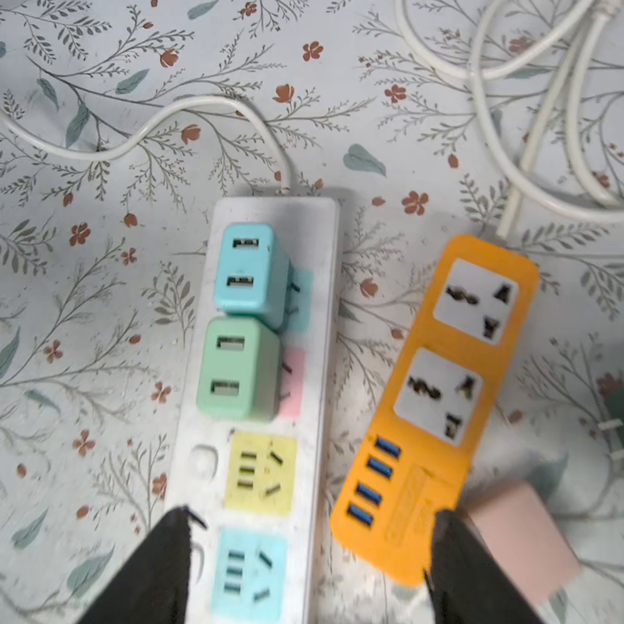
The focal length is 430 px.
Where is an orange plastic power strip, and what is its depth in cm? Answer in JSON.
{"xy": [438, 399], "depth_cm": 21.1}
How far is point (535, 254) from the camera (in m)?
0.26
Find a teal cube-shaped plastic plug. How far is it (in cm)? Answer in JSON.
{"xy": [241, 351], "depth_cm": 18.7}
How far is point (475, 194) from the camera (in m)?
0.27
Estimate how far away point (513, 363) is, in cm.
23.9
